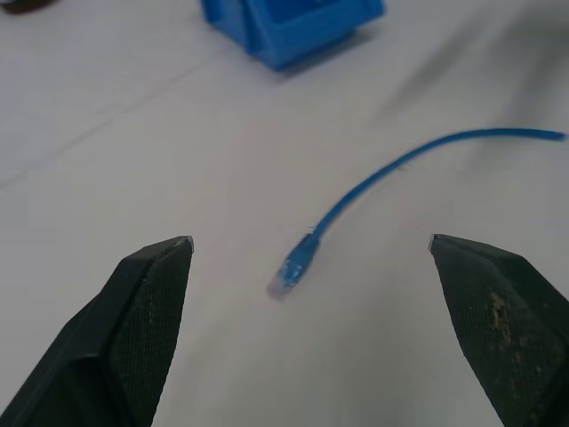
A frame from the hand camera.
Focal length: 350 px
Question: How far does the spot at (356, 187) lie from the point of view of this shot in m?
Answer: ~0.227 m

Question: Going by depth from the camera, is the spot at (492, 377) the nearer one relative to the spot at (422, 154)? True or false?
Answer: true

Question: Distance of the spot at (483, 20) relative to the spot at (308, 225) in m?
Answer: ~0.289 m

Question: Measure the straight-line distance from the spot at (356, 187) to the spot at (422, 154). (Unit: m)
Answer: ~0.054 m

